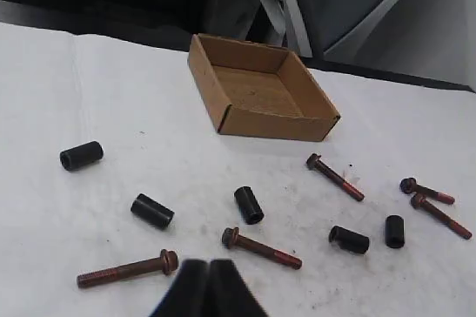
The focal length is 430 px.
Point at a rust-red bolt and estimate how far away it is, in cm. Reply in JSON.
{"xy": [407, 185], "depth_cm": 51.3}
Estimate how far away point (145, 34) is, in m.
0.63
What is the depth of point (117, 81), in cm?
49.8
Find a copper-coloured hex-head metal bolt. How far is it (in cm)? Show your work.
Position in the image: (314, 163)
Edge pixels: (309, 158), (357, 201)
Span in the image = √((357 - 309)² + (201 - 158)²) = 64 px
Physical span ≈ 7.0 cm
Distance from the camera = focal length · physical span / span in the image = 430 · 7.0 / 64 = 47.0 cm
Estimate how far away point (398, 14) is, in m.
1.05
